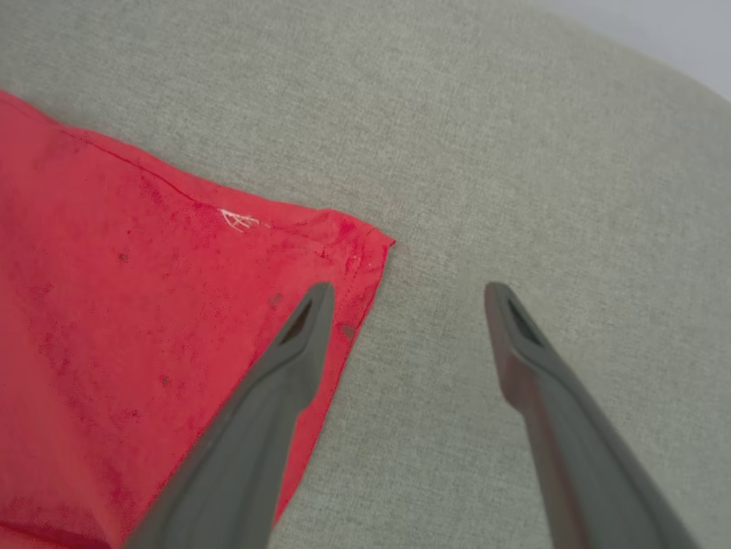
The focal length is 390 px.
Operator: Depth reading at the spot at x=33, y=171?
[1] 9.1 centimetres [2] 19.8 centimetres [3] 4.2 centimetres
Robot: 2
Operator: Give me the depth of the spot at x=397, y=301.
[1] 20.0 centimetres [2] 32.1 centimetres
Robot: 1
Operator: Report the depth value at the spot at x=422, y=82.
[1] 22.8 centimetres [2] 49.0 centimetres [3] 105.5 centimetres [4] 227.0 centimetres
Robot: 1
Operator: Depth of the spot at x=505, y=211 from the viewer?
[1] 7.6 centimetres [2] 21.5 centimetres [3] 12.7 centimetres
Robot: 2
Operator: Let me know the depth of the spot at x=490, y=210.
[1] 14.0 centimetres [2] 9.2 centimetres [3] 21.4 centimetres
Robot: 3
Operator: distance from camera to the spot at x=669, y=363?
[1] 9.7 centimetres [2] 21.0 centimetres [3] 2.0 centimetres [4] 4.5 centimetres
Robot: 2
